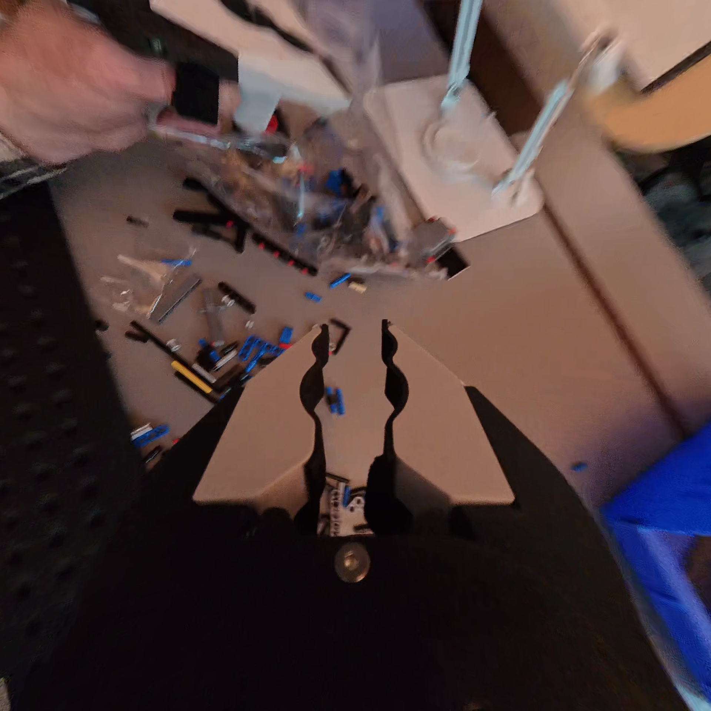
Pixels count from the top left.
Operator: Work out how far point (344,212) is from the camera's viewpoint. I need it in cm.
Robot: around 25.7 cm
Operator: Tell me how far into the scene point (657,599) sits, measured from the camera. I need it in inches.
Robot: around 10.2 in
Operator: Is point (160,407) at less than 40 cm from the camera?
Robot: yes
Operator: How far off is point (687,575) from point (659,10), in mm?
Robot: around 463 mm
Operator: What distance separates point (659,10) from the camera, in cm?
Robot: around 17.5 cm
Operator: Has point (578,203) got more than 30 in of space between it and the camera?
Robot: no
